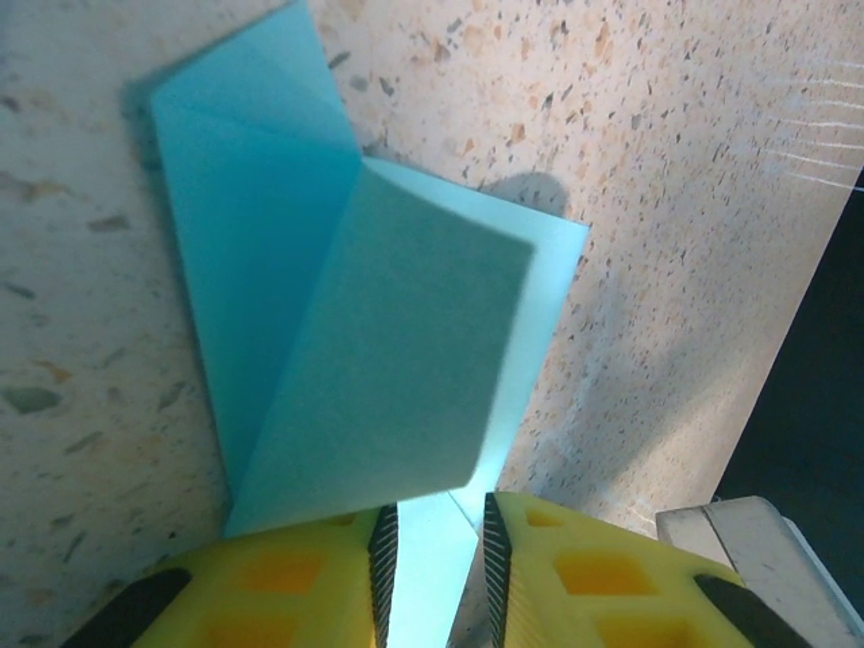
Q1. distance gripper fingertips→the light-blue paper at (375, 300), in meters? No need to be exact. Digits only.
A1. 0.04

